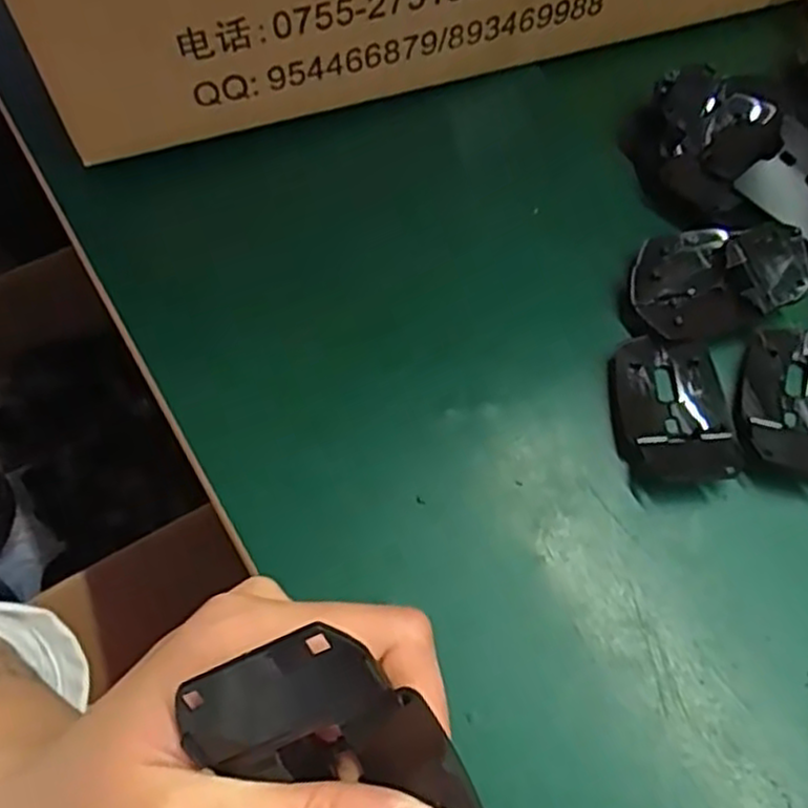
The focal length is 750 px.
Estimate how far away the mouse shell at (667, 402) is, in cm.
36.0
